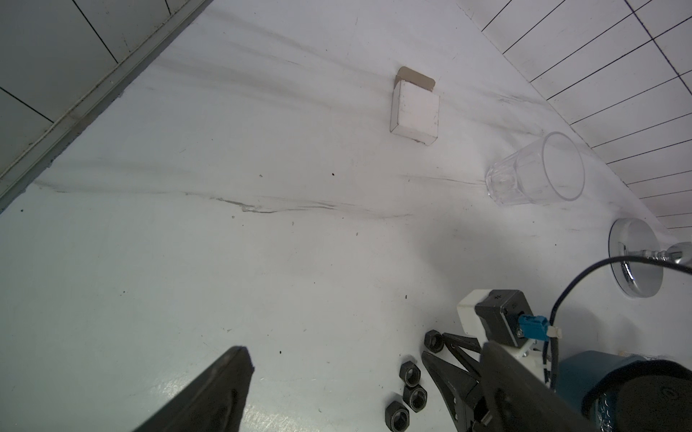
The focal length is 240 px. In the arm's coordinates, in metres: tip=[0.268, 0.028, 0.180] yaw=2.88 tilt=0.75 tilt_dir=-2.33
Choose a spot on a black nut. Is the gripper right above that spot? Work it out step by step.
Black nut: pixel (393, 416)
Going straight down, the gripper lands at: (289, 297)
Gap right in the picture: about 0.110 m
Gap up in the picture: about -0.118 m
Picture right, in the arm's axes = (cos(yaw), sin(yaw)) = (cos(2.88), sin(2.88)) = (-0.966, 0.259)
Picture up, in the arm's axes = (-sin(yaw), cos(yaw)) = (-0.259, -0.966)
Move = gap right * picture right + gap up * picture up = 0.110 * (-0.966, 0.259) + (-0.118) * (-0.259, -0.966) = (-0.076, 0.142) m
Goal = tip + move = (0.268, 0.028) + (-0.076, 0.142) = (0.192, 0.170) m
Length of the move = sqrt((-0.076)^2 + 0.142^2) = 0.161 m
Lined up (within 0.02 m)? 0.161 >= 0.02, so no
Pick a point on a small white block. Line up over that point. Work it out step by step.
Small white block: pixel (414, 102)
Going straight down, the gripper lands at: (289, 297)
Gap right in the picture: about 0.145 m
Gap up in the picture: about 0.222 m
Picture right, in the arm's axes = (cos(yaw), sin(yaw)) = (cos(2.88), sin(2.88)) = (-0.966, 0.259)
Picture up, in the arm's axes = (-sin(yaw), cos(yaw)) = (-0.259, -0.966)
Move = gap right * picture right + gap up * picture up = 0.145 * (-0.966, 0.259) + 0.222 * (-0.259, -0.966) = (-0.198, -0.177) m
Goal = tip + move = (0.268, 0.028) + (-0.198, -0.177) = (0.070, -0.149) m
Length of the move = sqrt((-0.198)^2 + (-0.177)^2) = 0.266 m
Lined up to begin with (within 0.02 m)? 0.266 >= 0.02, so no
